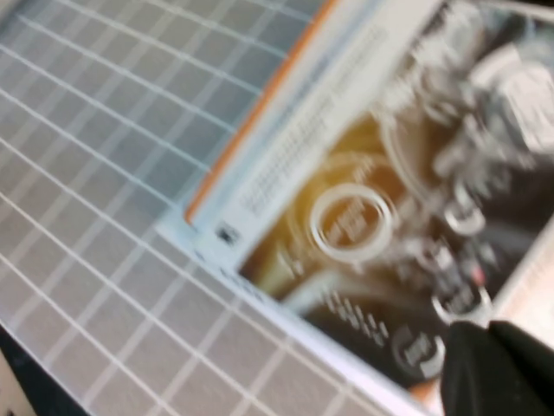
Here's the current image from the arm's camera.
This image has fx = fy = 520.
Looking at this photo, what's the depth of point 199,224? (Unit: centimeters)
Depth: 28.7 cm.
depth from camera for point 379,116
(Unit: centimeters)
It's about 26.6 cm away.
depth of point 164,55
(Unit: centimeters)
It's about 49.0 cm away.
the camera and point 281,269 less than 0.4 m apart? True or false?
True
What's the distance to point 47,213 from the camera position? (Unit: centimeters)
About 45.9 cm.
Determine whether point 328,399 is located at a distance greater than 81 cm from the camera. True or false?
False
